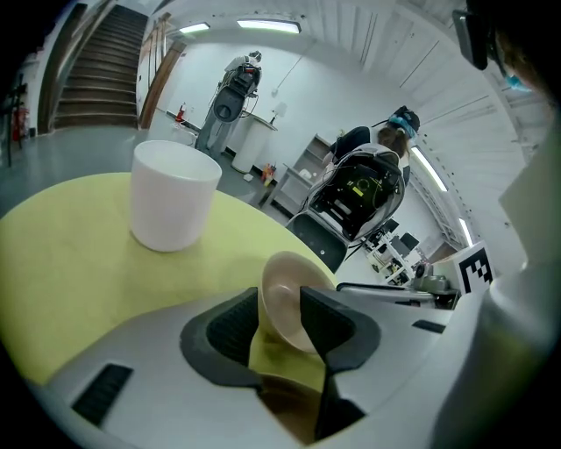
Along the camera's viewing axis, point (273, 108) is 141.5 cm out.
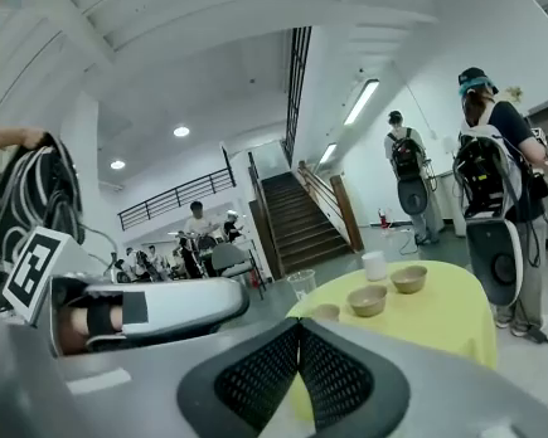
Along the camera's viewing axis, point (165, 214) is 661.1 cm out.
